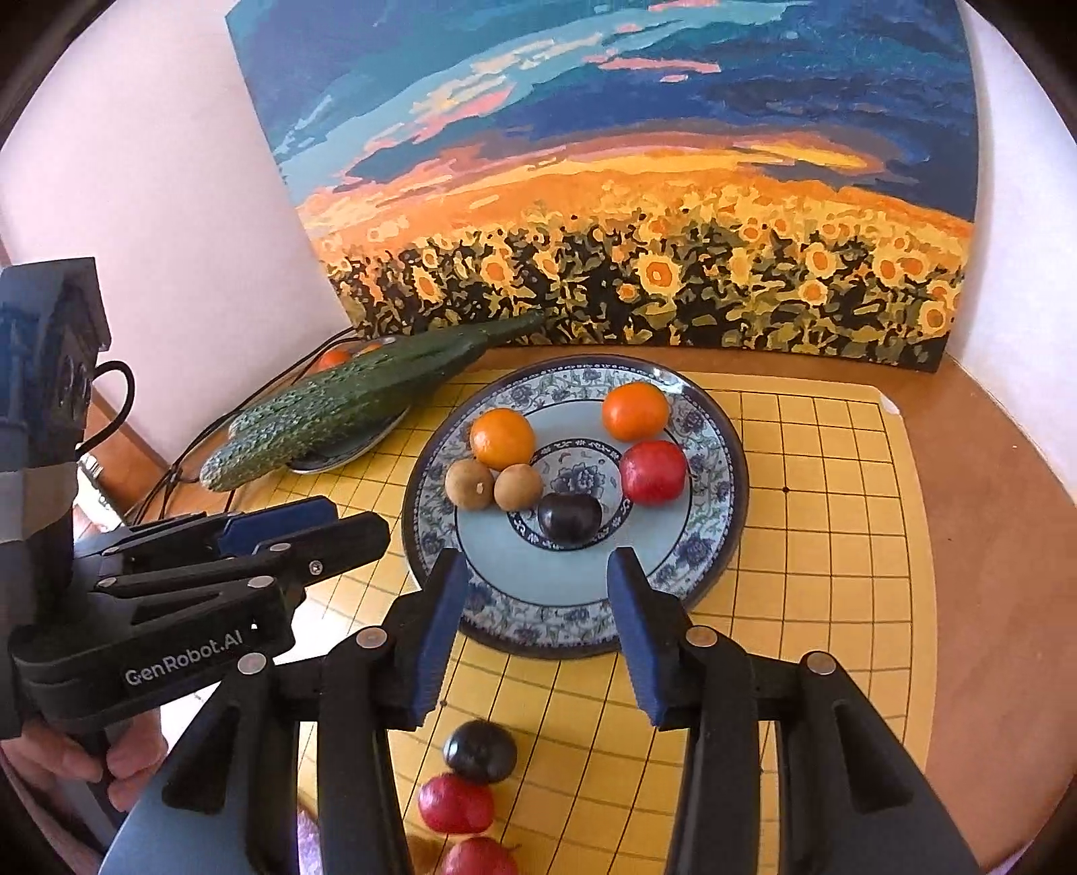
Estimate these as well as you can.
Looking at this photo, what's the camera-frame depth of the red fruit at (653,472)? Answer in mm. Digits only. 176
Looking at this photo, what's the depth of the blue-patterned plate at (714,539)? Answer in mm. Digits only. 168
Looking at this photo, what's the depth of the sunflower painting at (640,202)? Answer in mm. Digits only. 202
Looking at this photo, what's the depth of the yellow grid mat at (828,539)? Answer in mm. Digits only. 160
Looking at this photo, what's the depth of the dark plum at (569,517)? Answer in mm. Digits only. 181
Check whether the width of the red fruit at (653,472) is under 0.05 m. Yes
